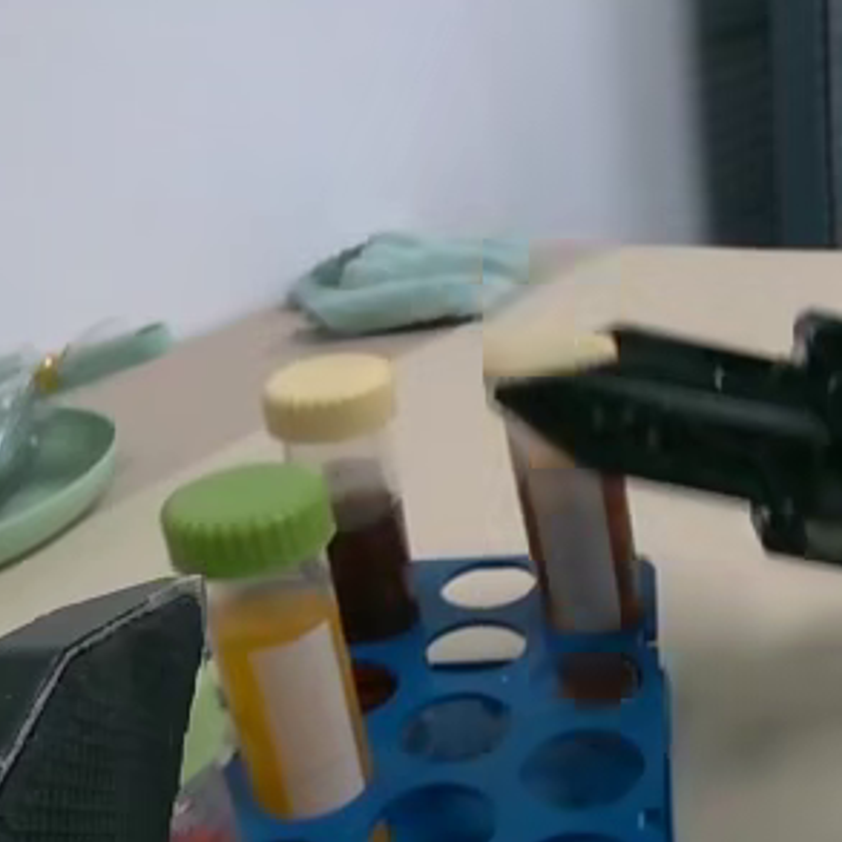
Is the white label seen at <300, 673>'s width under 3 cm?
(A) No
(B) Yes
(B)
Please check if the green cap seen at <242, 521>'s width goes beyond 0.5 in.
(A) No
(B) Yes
(B)
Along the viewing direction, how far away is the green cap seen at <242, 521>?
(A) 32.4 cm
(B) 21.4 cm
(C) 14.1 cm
(B)
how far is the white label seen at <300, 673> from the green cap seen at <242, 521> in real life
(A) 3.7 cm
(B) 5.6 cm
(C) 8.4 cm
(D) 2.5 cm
(A)
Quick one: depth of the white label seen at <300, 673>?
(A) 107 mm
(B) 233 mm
(B)
